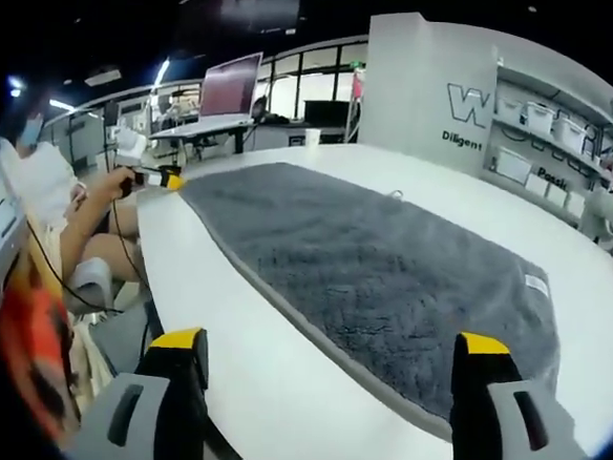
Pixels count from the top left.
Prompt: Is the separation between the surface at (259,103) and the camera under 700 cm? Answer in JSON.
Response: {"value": true}

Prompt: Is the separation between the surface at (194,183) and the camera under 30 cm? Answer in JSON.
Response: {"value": false}

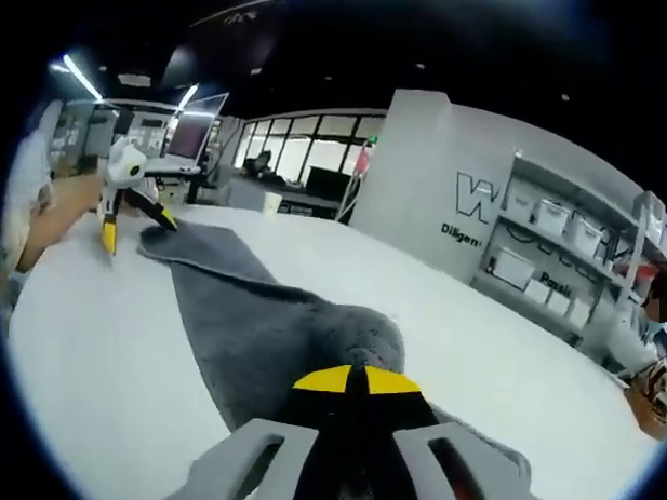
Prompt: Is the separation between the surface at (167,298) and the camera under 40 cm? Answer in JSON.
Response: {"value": true}

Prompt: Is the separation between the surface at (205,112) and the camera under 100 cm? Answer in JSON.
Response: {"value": true}

